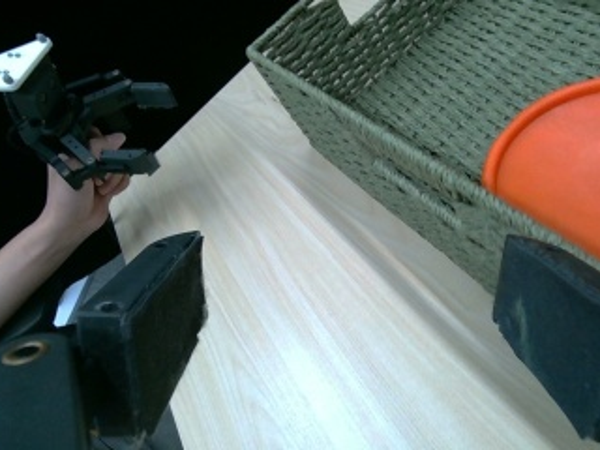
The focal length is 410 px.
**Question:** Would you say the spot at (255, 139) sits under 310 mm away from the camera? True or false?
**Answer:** False

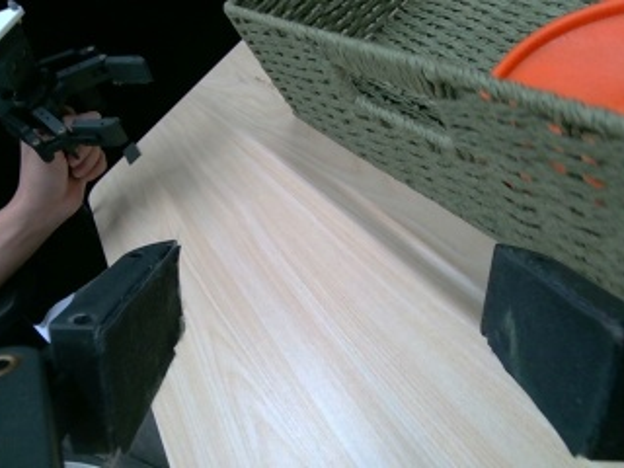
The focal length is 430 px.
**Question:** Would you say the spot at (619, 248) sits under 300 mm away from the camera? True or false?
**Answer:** True

